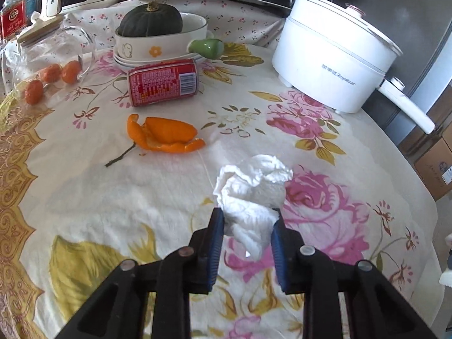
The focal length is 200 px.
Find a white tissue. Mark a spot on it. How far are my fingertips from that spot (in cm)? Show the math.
Where the fingertips would meet: at (245, 216), depth ≈ 13.1 cm
White tissue: at (248, 190), depth ≈ 11.0 cm
Ahead = object depth − fingertip depth = 11.0 − 13.1 = -2.1 cm
Right of the fingertips ≈ 0.2 cm
Down from the fingertips ≈ -2.1 cm
Straight-line distance = √(ahead² + right² + down²) = √((-2.1)² + 0.2² + (-2.1)²) = 3.0 cm
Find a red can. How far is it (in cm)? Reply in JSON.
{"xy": [167, 81], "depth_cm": 19.7}
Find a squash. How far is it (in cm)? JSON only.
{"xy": [152, 19], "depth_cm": 18.8}
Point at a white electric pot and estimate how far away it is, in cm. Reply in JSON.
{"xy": [329, 53], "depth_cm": 24.4}
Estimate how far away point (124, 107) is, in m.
0.20
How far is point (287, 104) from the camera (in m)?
0.30
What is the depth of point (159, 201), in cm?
15.6
